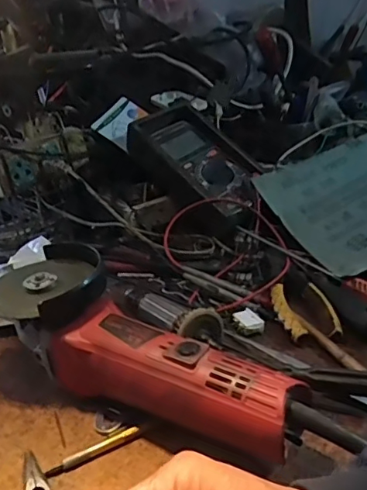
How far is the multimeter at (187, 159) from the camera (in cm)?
69.0
